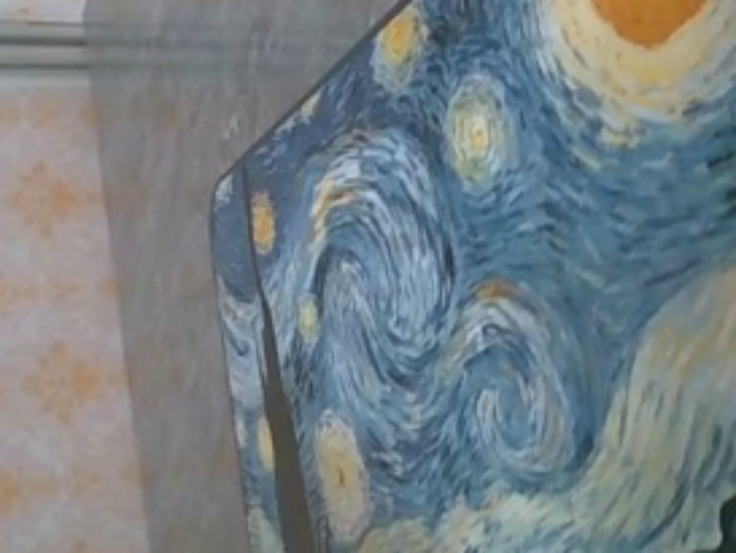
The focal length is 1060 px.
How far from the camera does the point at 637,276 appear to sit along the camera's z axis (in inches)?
4.61

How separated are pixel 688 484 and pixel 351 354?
0.267 feet

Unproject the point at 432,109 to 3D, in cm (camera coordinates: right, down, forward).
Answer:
(0.9, -2.5, 15.4)

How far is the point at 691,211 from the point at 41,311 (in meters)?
0.72

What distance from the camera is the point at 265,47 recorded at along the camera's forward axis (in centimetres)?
42.5

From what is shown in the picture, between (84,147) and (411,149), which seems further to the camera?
(84,147)

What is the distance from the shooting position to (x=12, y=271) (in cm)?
77.9

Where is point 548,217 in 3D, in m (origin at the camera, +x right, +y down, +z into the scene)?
(0.023, -0.007, 0.131)

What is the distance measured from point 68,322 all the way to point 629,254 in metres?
0.71

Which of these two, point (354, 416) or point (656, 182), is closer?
point (656, 182)

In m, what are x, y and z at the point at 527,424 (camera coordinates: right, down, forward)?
(0.021, 0.019, 0.140)

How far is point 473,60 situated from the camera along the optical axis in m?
0.14

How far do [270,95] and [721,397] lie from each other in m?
0.33

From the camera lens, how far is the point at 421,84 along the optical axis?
0.16 m

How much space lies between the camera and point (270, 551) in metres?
0.22

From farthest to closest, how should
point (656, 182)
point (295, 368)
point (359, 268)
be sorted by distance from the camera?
1. point (295, 368)
2. point (359, 268)
3. point (656, 182)

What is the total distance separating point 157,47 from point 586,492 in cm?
49.8

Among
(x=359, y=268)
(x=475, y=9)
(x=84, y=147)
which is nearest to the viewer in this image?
(x=475, y=9)

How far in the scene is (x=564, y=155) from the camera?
0.417ft

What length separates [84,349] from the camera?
0.78 meters

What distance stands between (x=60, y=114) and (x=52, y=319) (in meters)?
0.17

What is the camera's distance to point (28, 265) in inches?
30.91

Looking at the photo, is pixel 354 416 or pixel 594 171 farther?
pixel 354 416
